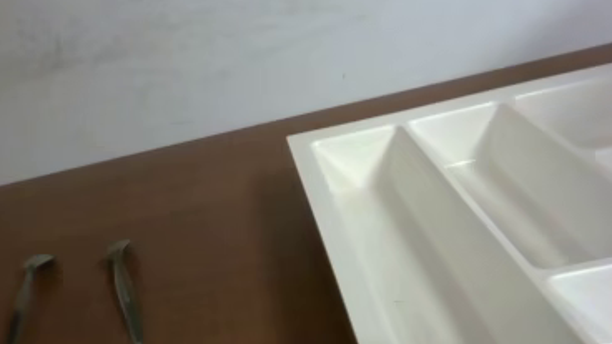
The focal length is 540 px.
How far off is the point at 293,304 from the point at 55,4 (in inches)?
15.50

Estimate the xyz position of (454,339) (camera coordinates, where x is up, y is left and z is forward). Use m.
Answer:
(-0.096, -0.083, 0.316)

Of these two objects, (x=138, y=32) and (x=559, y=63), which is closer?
(x=138, y=32)

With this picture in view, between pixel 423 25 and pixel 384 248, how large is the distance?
0.311 meters

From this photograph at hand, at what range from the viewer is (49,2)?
1.715ft

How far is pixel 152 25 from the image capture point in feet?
1.815

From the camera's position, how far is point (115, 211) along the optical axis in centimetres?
49.5

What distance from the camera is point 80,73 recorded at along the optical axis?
1.826 feet

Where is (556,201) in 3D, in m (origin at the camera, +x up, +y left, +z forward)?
(-0.021, -0.169, 0.396)

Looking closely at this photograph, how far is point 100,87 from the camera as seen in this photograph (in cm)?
56.7

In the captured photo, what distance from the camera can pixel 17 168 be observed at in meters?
0.585

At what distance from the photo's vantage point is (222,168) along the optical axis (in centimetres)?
53.9

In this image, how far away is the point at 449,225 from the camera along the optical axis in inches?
14.53

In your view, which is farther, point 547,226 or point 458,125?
point 458,125

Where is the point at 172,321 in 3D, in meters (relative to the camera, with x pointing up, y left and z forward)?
(-0.102, 0.091, 0.354)

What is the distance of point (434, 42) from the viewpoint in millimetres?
625

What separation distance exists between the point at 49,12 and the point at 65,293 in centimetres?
29.7

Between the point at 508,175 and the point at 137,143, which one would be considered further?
the point at 137,143

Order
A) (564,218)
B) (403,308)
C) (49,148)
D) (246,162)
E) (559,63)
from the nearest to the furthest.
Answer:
(403,308) → (564,218) → (246,162) → (49,148) → (559,63)

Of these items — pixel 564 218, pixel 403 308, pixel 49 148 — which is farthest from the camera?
pixel 49 148

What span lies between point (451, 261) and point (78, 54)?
1.383 feet

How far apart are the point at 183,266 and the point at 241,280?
5.4 cm

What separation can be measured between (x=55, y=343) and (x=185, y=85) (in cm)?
32.2
